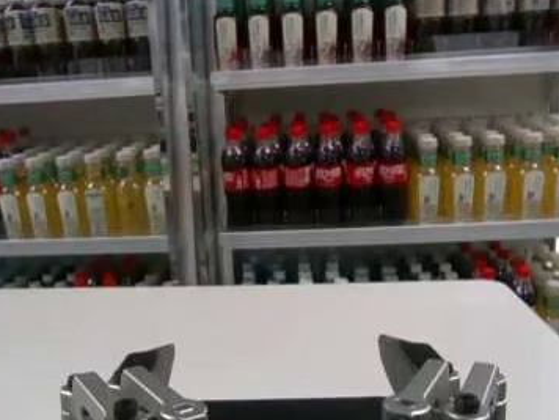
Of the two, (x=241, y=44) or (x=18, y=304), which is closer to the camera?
(x=18, y=304)

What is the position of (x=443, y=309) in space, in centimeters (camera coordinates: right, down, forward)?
(18.2, 11.0, 57.0)

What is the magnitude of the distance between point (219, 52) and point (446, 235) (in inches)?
25.35

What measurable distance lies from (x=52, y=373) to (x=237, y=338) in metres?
0.178

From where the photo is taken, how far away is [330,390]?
0.422 metres

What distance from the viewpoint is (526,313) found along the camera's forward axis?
21.37 inches

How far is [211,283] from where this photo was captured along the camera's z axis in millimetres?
1163

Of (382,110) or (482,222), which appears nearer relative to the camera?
(482,222)

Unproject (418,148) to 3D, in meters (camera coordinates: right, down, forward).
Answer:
(0.307, -0.134, 1.154)

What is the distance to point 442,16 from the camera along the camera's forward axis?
1.130 meters

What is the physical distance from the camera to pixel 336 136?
3.848 feet

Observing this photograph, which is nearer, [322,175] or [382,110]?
[322,175]

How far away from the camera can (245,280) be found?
51.43 inches

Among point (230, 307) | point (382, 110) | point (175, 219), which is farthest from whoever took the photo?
point (382, 110)

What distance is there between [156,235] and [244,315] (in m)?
0.674

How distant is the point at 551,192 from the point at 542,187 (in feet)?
0.070

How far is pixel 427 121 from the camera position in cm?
140.4

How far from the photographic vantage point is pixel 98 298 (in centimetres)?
64.2

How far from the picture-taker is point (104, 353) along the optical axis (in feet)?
1.641

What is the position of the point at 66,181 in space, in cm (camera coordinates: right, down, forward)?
(-50.6, -6.6, 121.2)

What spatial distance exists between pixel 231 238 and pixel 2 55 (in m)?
0.686

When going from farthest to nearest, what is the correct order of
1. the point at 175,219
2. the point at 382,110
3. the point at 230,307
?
1. the point at 382,110
2. the point at 175,219
3. the point at 230,307

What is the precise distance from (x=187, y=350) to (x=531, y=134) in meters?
0.944
